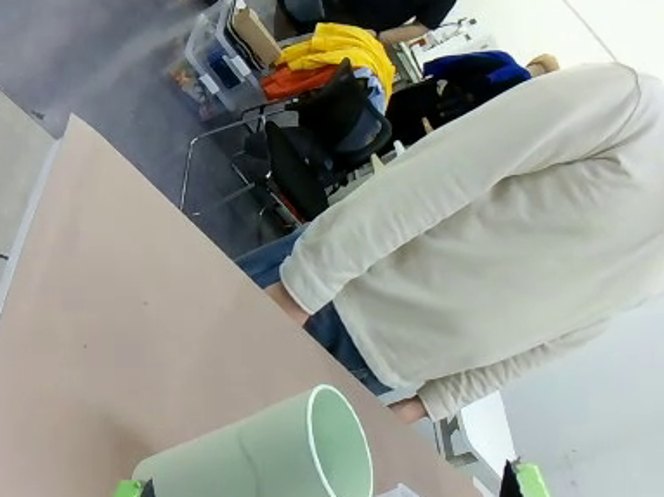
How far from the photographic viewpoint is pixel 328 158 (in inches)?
105.23

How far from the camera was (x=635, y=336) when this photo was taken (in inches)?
130.13

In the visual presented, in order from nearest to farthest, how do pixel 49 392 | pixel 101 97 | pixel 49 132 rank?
pixel 49 392 < pixel 49 132 < pixel 101 97

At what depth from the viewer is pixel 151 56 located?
2697 mm

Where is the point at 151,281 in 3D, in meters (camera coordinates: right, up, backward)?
(-0.163, -0.028, -0.548)

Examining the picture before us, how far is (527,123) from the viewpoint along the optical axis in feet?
2.442

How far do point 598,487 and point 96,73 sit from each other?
11.547 feet

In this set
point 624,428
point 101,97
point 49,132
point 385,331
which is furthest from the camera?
point 624,428

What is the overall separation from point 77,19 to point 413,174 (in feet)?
6.584

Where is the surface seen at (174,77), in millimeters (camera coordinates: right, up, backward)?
(-728, 819, -2814)

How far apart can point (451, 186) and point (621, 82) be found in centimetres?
25.9

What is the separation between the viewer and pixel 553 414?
3.648 meters

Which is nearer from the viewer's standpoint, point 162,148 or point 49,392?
point 49,392

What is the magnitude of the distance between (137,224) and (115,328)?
0.122m

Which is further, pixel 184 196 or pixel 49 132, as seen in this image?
pixel 184 196

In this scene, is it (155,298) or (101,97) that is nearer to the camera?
(155,298)

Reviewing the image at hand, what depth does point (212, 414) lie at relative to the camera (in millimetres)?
548

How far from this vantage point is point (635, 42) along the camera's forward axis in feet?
14.286

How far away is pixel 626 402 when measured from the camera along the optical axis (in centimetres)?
346.5

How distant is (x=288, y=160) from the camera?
2570mm

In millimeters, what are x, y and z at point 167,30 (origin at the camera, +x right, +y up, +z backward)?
(-809, 1115, -2959)

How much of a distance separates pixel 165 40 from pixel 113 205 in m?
2.604

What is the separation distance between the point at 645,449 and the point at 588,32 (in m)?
3.254
